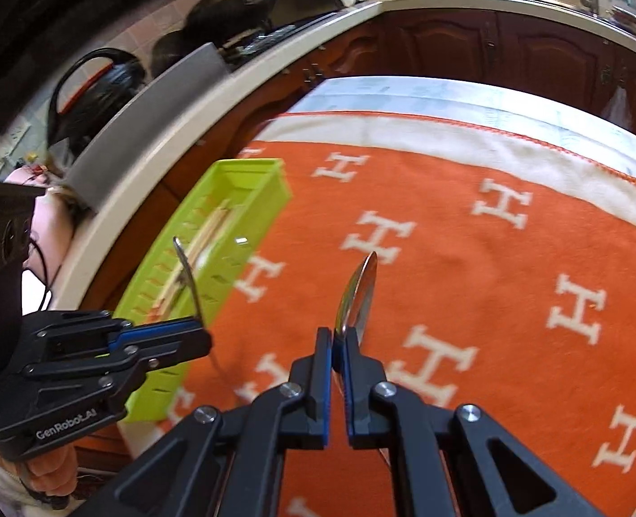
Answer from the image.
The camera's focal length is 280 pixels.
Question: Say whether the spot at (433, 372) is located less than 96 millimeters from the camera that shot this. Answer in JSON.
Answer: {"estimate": false}

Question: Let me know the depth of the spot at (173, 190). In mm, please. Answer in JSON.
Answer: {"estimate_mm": 403}

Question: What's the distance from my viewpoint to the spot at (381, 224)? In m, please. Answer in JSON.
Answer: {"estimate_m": 0.228}

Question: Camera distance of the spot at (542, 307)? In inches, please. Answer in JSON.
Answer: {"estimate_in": 5.5}

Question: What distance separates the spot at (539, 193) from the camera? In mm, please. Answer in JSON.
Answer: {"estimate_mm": 179}

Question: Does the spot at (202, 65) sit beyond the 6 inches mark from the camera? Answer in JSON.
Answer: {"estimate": true}

